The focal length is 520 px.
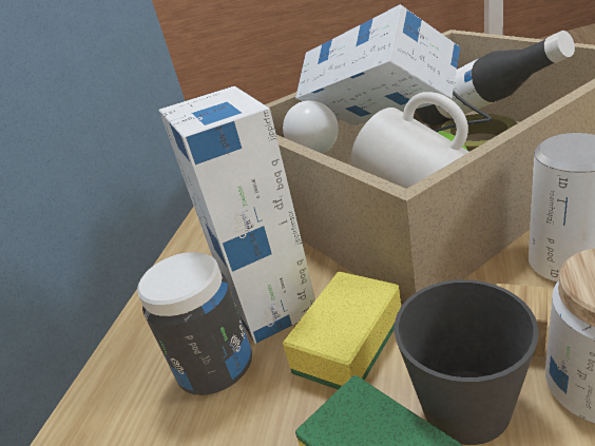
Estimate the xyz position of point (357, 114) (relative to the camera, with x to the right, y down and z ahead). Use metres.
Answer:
(0.074, -0.134, 0.633)

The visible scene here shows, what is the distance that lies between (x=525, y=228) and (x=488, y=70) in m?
0.217

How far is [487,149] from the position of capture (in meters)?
0.436

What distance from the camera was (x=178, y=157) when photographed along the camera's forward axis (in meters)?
0.427

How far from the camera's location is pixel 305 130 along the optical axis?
0.592 metres

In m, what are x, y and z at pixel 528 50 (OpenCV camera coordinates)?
(0.268, -0.202, 0.580)

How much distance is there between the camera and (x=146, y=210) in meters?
0.874

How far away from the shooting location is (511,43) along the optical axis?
27.00 inches

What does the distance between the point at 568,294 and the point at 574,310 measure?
1.0 centimetres

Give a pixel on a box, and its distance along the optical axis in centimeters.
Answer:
[379, 66], 50.1 centimeters

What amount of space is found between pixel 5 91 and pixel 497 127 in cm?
61.4

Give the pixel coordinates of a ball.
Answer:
(311, 125)

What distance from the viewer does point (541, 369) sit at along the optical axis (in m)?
0.379

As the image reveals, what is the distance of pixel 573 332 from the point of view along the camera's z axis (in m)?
0.305

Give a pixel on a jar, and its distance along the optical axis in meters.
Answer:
[195,323], 0.384 meters

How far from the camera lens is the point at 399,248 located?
0.431 metres

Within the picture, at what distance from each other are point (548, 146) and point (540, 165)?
2.3 cm
